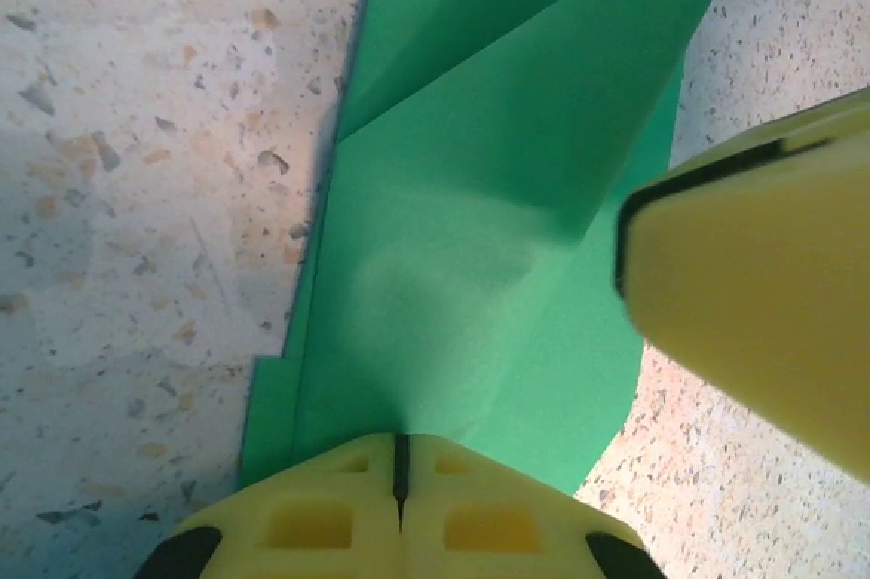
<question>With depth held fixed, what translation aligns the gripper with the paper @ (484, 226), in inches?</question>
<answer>right: 0.5 inches and up: 1.4 inches</answer>
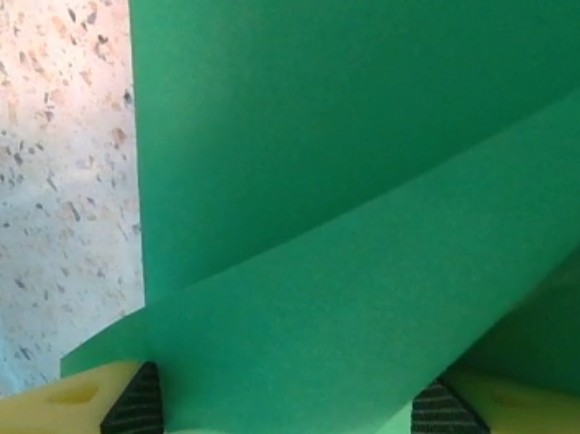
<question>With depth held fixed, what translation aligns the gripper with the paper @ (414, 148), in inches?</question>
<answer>right: 0.5 inches and up: 1.6 inches</answer>
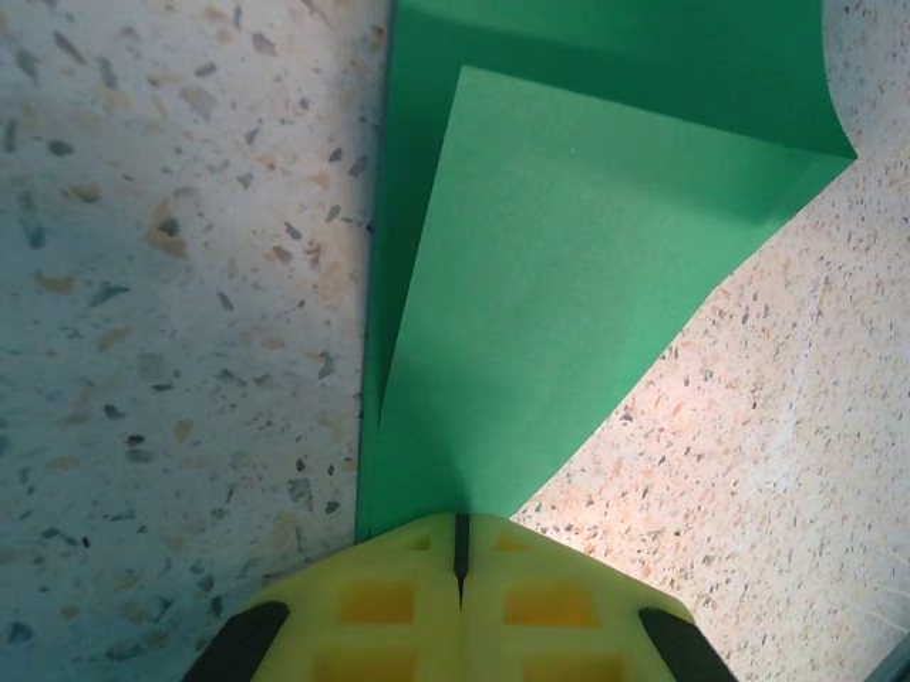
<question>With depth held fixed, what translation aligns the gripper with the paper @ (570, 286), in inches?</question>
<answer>right: 0.6 inches and up: 1.7 inches</answer>
